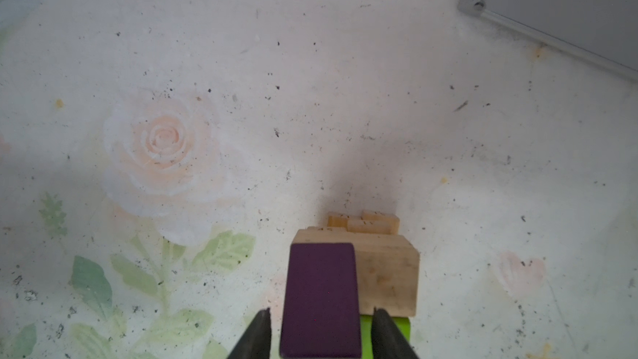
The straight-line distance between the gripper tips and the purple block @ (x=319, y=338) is 0.6 cm.
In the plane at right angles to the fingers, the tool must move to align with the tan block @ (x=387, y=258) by 3.1 cm right and 0.9 cm up.
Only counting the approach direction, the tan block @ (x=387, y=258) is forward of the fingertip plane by 2.3 cm.
